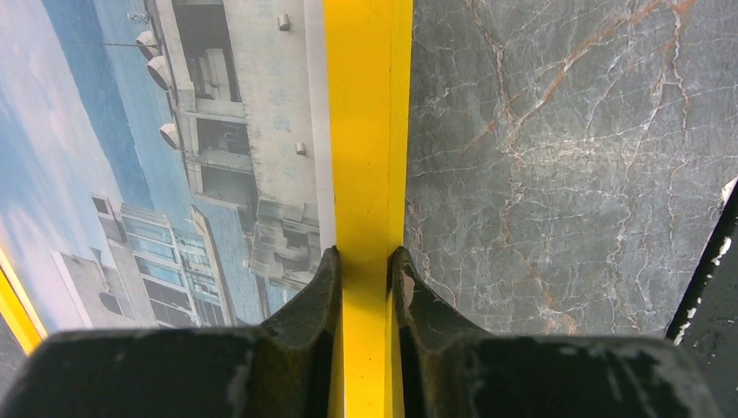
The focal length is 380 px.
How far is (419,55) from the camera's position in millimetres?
166

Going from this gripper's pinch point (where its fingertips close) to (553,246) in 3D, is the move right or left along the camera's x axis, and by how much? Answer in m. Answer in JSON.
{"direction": "right", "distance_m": 0.094}

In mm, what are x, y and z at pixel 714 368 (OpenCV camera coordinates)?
(188, 87, 206)

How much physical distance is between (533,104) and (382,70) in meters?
0.10

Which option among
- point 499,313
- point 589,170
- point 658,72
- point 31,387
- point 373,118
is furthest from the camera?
point 499,313

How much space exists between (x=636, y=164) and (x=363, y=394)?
0.16 m

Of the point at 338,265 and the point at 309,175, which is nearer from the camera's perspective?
the point at 338,265

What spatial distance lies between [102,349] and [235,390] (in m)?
0.01

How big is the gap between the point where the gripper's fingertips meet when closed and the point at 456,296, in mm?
94

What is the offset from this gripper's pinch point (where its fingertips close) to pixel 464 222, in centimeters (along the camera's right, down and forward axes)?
(4.9, -1.2, 5.0)

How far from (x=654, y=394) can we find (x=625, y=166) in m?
0.17

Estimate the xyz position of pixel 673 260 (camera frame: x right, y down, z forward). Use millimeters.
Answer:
(147, 25, 184)

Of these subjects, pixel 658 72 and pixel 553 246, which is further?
pixel 553 246

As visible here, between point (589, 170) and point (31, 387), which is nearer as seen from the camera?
point (31, 387)

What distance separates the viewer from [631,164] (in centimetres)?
16.8

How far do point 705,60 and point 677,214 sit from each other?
0.07 meters

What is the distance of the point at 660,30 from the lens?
0.14 m

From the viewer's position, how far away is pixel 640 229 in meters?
0.18

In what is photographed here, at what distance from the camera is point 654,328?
20.4 centimetres

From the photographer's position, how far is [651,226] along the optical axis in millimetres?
179

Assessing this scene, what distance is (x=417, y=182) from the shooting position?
7.66 inches

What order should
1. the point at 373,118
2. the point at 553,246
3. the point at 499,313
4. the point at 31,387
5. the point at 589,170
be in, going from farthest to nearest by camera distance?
the point at 499,313 → the point at 553,246 → the point at 589,170 → the point at 373,118 → the point at 31,387

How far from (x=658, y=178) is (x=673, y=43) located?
0.186 ft

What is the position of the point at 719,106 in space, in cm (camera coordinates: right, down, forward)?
(13.9, -4.2, 15.1)

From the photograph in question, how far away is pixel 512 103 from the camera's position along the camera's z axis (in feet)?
0.55

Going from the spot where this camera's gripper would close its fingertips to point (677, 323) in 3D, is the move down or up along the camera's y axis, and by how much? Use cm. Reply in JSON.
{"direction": "down", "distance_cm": 4.2}

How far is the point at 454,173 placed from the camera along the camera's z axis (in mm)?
188
